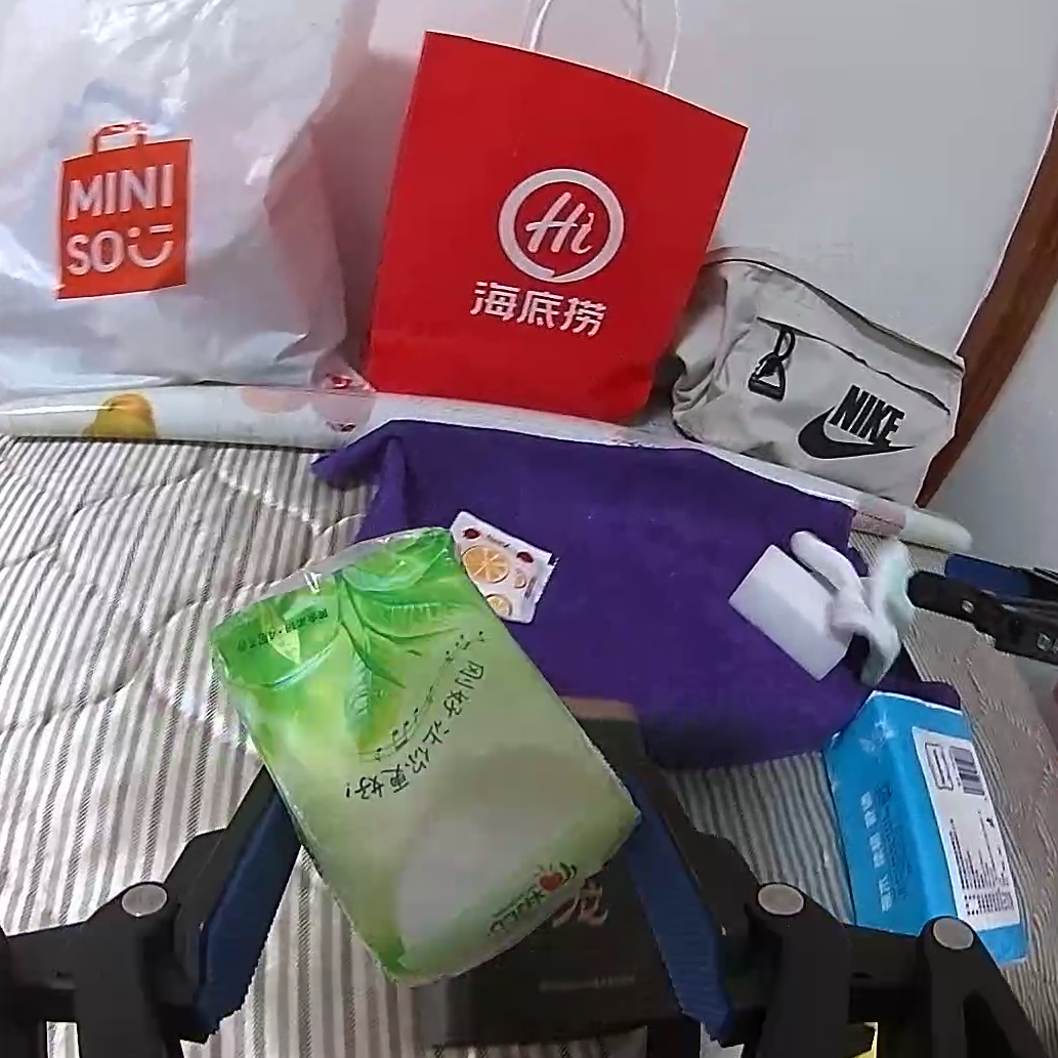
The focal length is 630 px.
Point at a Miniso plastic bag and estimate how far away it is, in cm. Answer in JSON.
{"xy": [144, 212], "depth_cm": 26.0}
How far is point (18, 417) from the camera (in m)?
0.323
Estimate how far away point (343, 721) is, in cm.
10.5
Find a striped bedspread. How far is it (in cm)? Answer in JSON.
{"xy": [11, 673], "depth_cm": 24.3}
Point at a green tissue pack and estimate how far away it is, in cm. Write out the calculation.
Position in the image: (421, 755)
Endpoints: (297, 826), (539, 674)
Size in pixels = √((539 - 297)² + (826 - 674)²) = 286 px
Real size ≈ 5.0 cm
Distance = focal length · real size / size in pixels = 630 · 5.0 / 286 = 11.0 cm
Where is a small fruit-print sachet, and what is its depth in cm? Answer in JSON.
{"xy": [503, 565], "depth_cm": 34.4}
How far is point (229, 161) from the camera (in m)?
0.254
